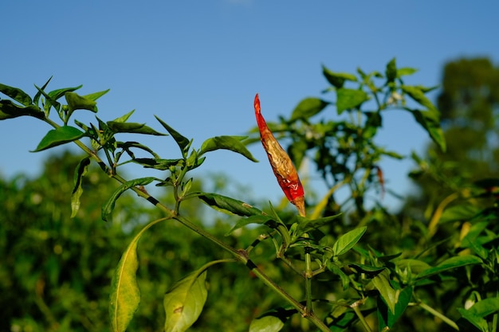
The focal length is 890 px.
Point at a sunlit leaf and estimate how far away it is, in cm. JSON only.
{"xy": [226, 146], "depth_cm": 44.8}
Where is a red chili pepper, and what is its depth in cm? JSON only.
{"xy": [281, 163], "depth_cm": 45.6}
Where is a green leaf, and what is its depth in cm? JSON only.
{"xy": [229, 205], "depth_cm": 44.9}
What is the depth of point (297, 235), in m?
0.442
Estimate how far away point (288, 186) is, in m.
0.461
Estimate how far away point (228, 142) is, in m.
0.442
